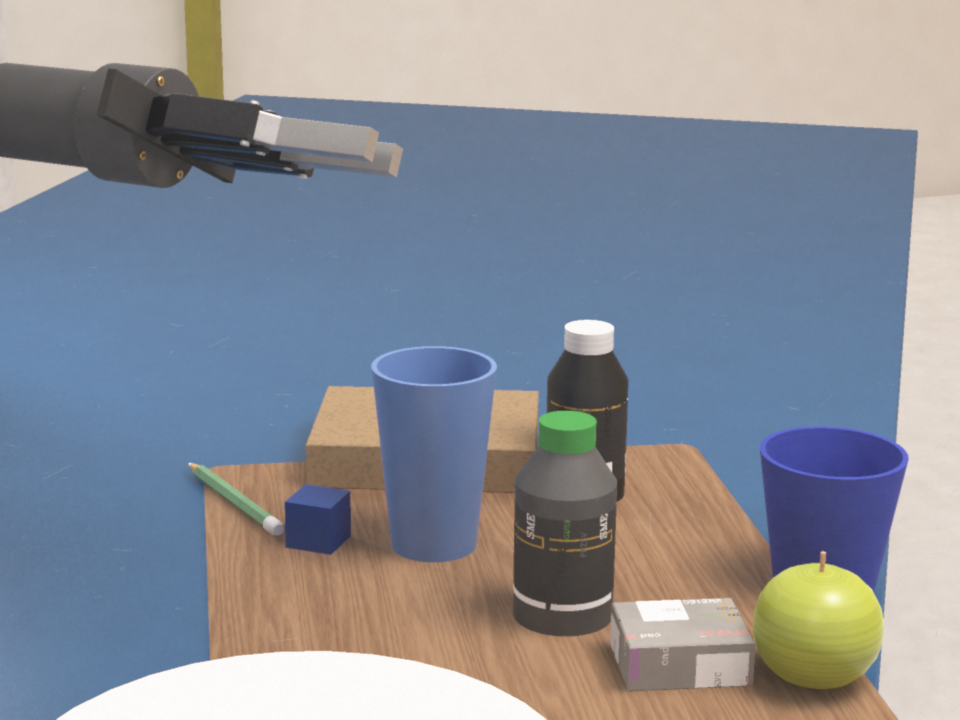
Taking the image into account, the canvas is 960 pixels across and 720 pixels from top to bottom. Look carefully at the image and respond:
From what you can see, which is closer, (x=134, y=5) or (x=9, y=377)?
(x=9, y=377)

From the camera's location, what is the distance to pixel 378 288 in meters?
1.601

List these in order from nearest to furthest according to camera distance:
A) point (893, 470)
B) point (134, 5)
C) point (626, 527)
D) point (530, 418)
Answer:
1. point (893, 470)
2. point (626, 527)
3. point (530, 418)
4. point (134, 5)

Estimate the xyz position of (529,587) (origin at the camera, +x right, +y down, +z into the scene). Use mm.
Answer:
(26, 120, 970)

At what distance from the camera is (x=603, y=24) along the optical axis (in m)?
4.550

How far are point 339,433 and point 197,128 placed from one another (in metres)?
0.326

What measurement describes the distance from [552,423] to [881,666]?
1610 mm

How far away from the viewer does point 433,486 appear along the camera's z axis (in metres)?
1.037

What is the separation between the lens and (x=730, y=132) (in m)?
2.278

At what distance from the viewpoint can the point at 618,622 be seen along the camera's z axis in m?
0.935

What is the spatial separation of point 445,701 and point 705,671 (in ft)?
0.450

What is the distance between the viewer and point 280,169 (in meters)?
0.941

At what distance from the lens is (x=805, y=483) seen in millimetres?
979

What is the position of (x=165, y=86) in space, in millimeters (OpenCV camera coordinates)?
(-160, -139, 934)

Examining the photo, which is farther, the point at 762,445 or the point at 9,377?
the point at 9,377

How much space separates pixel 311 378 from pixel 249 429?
0.115 metres

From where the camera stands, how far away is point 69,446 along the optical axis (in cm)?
123.2
